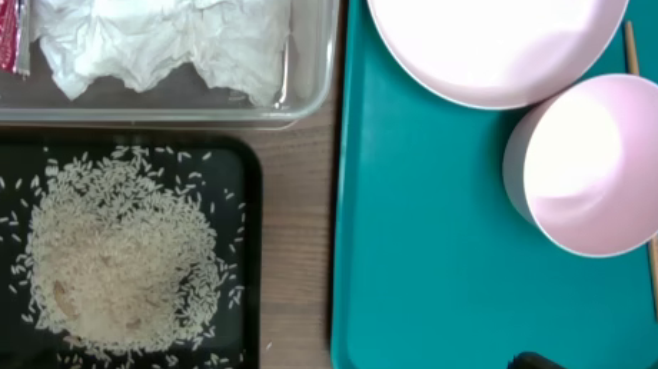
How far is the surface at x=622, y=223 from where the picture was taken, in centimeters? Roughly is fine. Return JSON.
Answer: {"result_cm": 34}
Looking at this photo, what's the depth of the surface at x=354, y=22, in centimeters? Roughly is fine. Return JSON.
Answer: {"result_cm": 32}
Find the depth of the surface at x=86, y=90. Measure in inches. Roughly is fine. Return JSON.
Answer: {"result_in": 11}
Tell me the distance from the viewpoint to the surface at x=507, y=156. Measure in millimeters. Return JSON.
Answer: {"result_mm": 352}
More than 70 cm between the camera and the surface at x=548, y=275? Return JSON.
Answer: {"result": false}
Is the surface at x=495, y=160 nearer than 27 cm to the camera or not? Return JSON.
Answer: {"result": false}
